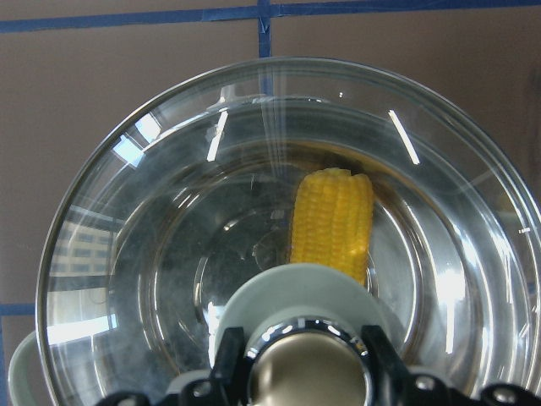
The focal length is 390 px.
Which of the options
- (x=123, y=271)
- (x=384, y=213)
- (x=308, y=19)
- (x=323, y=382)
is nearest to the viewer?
(x=323, y=382)

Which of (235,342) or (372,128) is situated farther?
(372,128)

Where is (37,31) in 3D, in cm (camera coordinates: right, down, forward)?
(-19.7, -14.0, 32.1)

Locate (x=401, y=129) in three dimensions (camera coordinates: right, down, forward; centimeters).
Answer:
(6.7, -3.8, 21.0)

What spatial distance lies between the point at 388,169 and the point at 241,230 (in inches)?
4.76

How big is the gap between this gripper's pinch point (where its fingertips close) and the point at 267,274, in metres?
0.033

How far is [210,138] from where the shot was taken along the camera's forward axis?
8.72 inches

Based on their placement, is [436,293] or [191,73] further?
[191,73]

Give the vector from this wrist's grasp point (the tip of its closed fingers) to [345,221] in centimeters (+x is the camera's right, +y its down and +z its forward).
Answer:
(3.1, -4.8, 7.5)

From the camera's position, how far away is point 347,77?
0.645 feet

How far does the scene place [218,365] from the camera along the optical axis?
12.6 centimetres

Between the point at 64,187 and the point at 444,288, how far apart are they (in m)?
0.303

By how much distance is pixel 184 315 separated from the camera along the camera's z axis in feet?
0.889

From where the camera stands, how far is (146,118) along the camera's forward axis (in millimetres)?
195

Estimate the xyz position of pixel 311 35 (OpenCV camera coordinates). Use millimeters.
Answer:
(29, -135, 320)

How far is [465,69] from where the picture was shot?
31.9cm

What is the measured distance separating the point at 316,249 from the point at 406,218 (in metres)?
0.072

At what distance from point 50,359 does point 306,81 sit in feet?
0.613

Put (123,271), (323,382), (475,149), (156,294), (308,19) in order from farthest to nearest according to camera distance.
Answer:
1. (308,19)
2. (156,294)
3. (123,271)
4. (475,149)
5. (323,382)

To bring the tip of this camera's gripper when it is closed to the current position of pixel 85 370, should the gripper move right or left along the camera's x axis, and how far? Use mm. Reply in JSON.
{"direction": "left", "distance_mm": 109}

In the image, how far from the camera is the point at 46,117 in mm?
325

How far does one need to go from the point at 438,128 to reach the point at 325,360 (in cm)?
13.3

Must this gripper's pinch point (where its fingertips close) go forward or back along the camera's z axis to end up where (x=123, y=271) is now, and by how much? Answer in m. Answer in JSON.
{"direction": "forward", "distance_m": 0.065}

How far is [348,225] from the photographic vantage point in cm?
23.4

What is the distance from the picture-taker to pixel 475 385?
216mm

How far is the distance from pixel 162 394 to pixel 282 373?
0.452ft

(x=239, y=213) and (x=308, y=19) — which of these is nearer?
(x=239, y=213)
